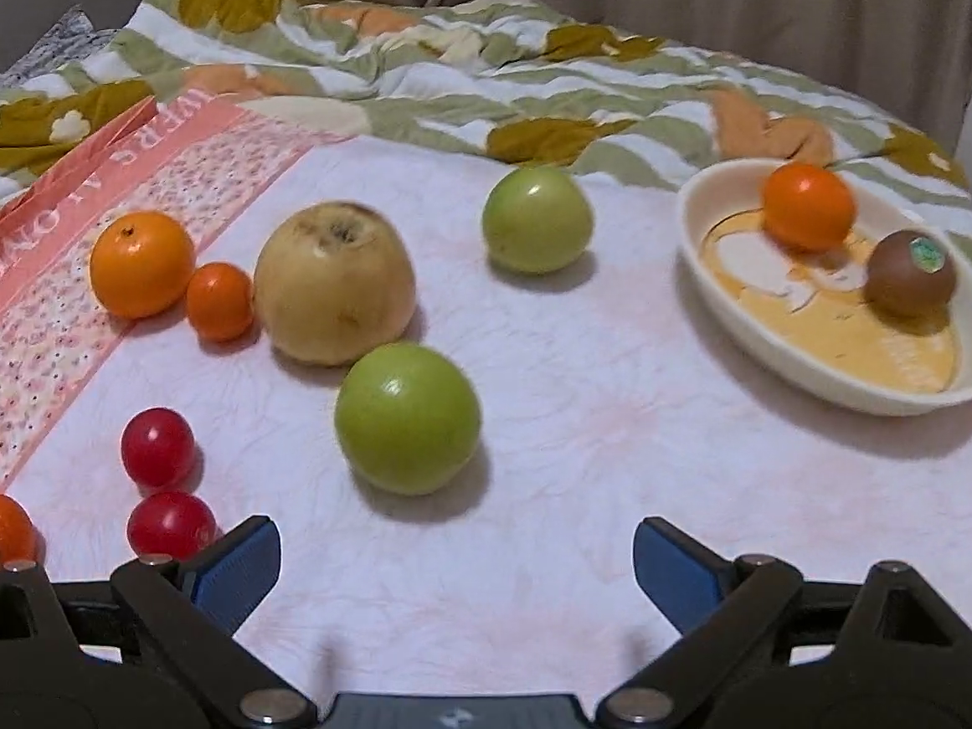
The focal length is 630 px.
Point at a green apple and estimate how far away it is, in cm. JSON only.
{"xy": [405, 411], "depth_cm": 20.4}
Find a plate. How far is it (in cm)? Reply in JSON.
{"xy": [722, 192], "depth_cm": 33.1}
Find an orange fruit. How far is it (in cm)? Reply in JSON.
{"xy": [141, 264], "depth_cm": 27.9}
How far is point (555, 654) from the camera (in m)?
0.187
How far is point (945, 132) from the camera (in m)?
0.979
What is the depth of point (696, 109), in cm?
76.9
